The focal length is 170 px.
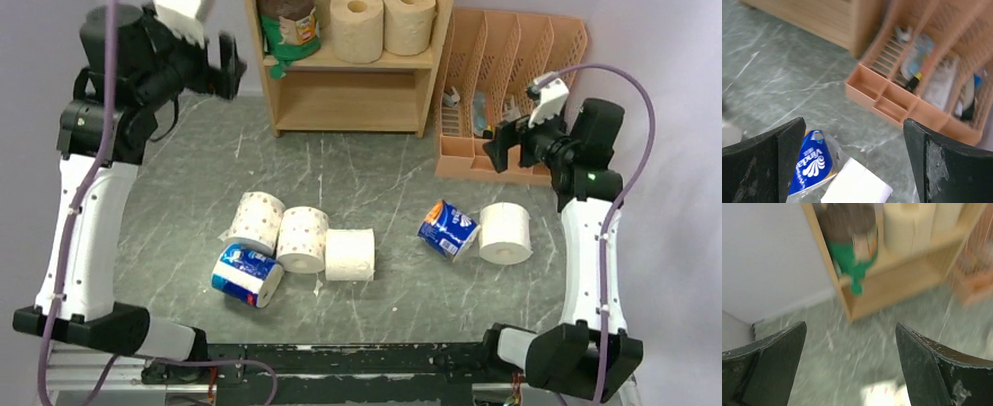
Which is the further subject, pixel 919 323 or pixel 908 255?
pixel 919 323

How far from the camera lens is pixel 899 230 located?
352 mm

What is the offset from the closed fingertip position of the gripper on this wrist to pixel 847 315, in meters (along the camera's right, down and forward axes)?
(-0.035, 0.014, 0.420)

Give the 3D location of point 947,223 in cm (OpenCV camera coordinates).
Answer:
(22.3, -20.4, 40.7)

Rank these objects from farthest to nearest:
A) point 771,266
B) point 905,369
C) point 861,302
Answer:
point 861,302 > point 771,266 > point 905,369

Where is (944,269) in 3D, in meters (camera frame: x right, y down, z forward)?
(0.313, -0.128, 0.589)

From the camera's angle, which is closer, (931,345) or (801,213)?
(931,345)

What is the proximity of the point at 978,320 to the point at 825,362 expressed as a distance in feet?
1.895

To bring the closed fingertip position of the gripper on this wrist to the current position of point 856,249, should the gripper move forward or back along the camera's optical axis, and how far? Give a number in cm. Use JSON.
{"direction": "forward", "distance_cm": 18.1}

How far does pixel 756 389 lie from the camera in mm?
78

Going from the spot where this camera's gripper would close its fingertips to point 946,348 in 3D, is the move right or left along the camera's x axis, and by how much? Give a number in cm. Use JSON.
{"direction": "right", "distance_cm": 4.6}

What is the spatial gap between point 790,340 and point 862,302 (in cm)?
50.7

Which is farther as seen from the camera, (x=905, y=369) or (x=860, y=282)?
(x=860, y=282)

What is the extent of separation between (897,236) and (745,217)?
0.358 meters

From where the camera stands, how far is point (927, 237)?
39.4cm

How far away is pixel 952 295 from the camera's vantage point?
2.169 ft

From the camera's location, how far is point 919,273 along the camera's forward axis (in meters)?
0.650

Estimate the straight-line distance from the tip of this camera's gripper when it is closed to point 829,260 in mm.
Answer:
228

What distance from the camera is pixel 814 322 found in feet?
2.229

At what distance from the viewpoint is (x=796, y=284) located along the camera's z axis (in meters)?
0.619

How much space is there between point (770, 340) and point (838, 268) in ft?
1.006

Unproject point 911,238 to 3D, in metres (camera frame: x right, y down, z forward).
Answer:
(0.121, -0.150, 0.368)

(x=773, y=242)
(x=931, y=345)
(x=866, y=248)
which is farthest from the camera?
(x=773, y=242)

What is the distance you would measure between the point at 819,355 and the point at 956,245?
1.905 ft

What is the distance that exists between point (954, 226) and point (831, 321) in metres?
0.513

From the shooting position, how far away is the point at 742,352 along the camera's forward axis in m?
0.079

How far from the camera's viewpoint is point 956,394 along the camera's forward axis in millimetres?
60
